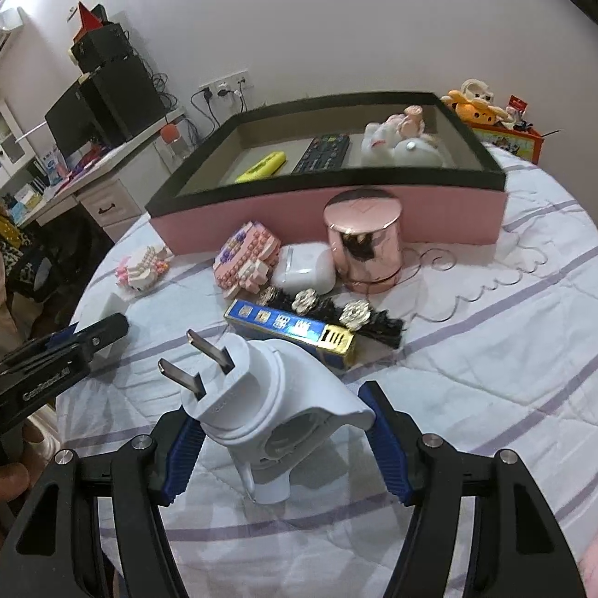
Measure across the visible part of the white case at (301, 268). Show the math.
Physical size: about 3.9 cm
Endpoints: (274, 269), (334, 267)
Size in the image = sqrt((334 - 274)^2 + (269 - 267)^2) = 60 px
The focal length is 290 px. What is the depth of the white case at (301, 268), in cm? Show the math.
Distance = focal length * physical size / size in the image = 290 * 3.9 / 60 = 18.9 cm
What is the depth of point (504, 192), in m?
0.13
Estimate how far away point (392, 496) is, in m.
0.10
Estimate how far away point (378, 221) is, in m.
0.14
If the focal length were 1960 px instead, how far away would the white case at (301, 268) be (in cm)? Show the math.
Distance = focal length * physical size / size in the image = 1960 * 3.9 / 60 = 127.4 cm
